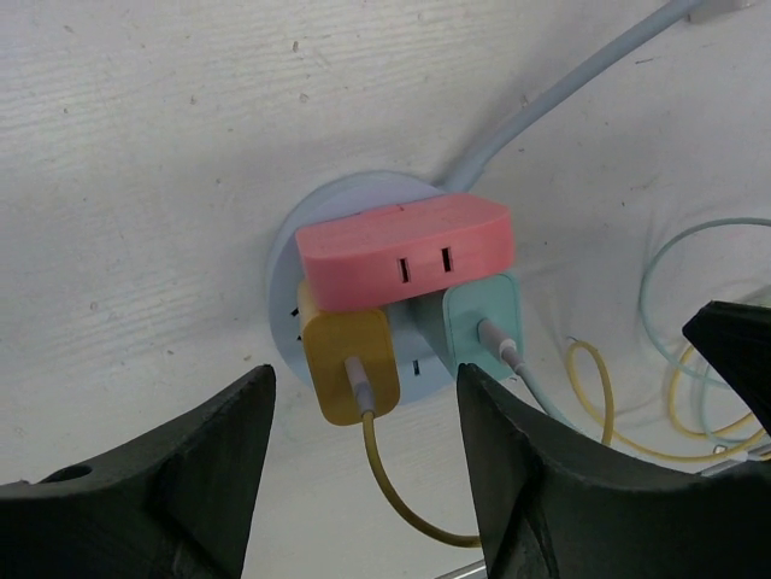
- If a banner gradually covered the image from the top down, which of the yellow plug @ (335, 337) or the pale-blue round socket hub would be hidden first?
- The pale-blue round socket hub.
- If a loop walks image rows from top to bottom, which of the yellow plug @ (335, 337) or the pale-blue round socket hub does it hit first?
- The pale-blue round socket hub.
